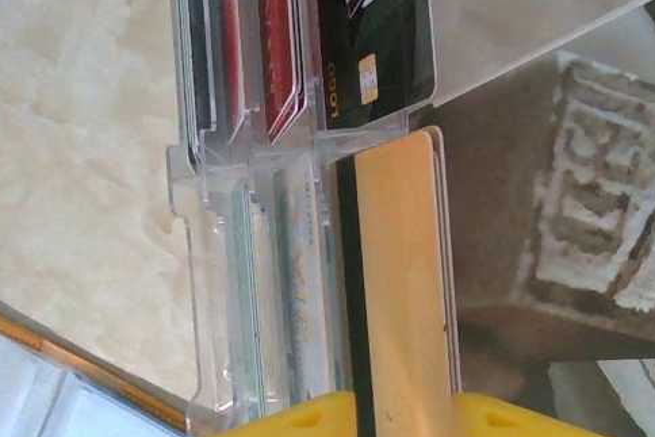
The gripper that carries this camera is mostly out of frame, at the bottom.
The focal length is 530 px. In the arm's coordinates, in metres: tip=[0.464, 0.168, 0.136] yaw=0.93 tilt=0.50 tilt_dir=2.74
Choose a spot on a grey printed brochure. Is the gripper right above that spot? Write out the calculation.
Grey printed brochure: at (617, 227)
Going straight down, the gripper lands at: (412, 395)
Gap right in the image ≈ 0.059 m
Gap up in the image ≈ 0.035 m
Image right, in the arm's axes = (cos(yaw), sin(yaw)) = (cos(0.93), sin(0.93)) = (0.598, 0.802)
Image up, in the arm's axes = (-sin(yaw), cos(yaw)) = (-0.802, 0.598)
Move = gap right × image right + gap up × image up = 0.059 × (0.598, 0.802) + 0.035 × (-0.802, 0.598) = (0.007, 0.068) m
Goal = tip + move = (0.464, 0.168) + (0.007, 0.068) = (0.471, 0.236) m
Distance to move = √(0.007² + 0.068²) = 0.068 m
Lined up (within 0.02 m)? 0.068 ≥ 0.02, so no
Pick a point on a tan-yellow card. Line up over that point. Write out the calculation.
Tan-yellow card: at (408, 295)
Going straight down, the gripper lands at: (412, 395)
Gap right in the image ≈ -0.001 m
Gap up in the image ≈ 0.020 m
Image right, in the arm's axes = (cos(yaw), sin(yaw)) = (cos(0.93), sin(0.93)) = (0.598, 0.802)
Image up, in the arm's axes = (-sin(yaw), cos(yaw)) = (-0.802, 0.598)
Move = gap right × image right + gap up × image up = -0.001 × (0.598, 0.802) + 0.020 × (-0.802, 0.598) = (-0.017, 0.011) m
Goal = tip + move = (0.464, 0.168) + (-0.017, 0.011) = (0.447, 0.179) m
Distance to move = √((-0.017)² + 0.011²) = 0.02025 m
Lined up to begin with (within 0.02 m)? 0.02025 ≥ 0.02, so no
